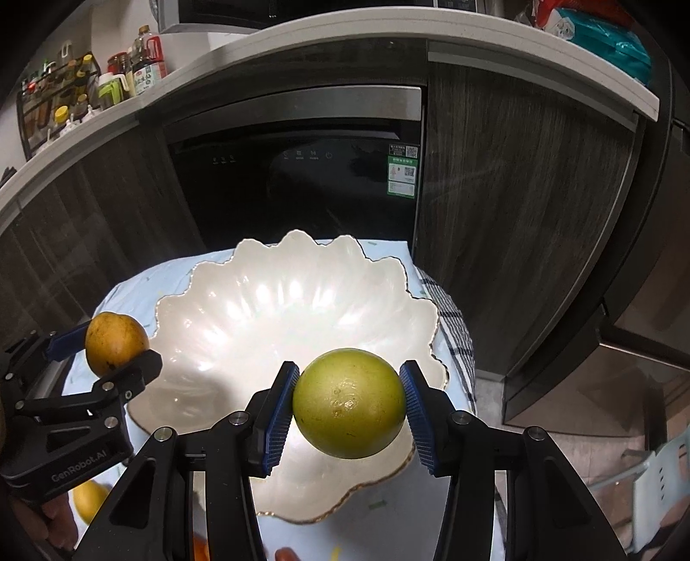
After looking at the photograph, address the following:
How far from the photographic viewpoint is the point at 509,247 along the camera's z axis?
37.0 centimetres

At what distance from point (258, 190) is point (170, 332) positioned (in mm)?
352

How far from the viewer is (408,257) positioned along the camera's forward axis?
33.4cm

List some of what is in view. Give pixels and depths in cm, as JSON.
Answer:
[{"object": "smooth round green fruit", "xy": [349, 404], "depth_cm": 8.4}]

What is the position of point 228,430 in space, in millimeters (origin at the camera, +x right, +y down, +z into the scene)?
(-35, 39, 66)

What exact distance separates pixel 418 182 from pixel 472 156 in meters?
0.093

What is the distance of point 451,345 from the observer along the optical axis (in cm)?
26.1

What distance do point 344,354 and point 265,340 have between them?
0.197 m

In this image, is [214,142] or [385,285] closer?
[385,285]

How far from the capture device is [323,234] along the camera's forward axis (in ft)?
1.669

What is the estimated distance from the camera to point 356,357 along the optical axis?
0.098m

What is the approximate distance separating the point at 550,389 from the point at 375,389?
1.721 feet

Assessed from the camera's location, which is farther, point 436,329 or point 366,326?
point 366,326

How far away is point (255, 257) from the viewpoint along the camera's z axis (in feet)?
0.962

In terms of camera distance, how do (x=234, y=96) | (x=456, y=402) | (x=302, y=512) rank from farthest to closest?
(x=234, y=96) → (x=456, y=402) → (x=302, y=512)

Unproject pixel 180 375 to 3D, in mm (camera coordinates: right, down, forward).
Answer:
(-172, 79, 226)

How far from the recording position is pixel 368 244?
372 millimetres

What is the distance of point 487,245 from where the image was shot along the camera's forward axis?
385mm
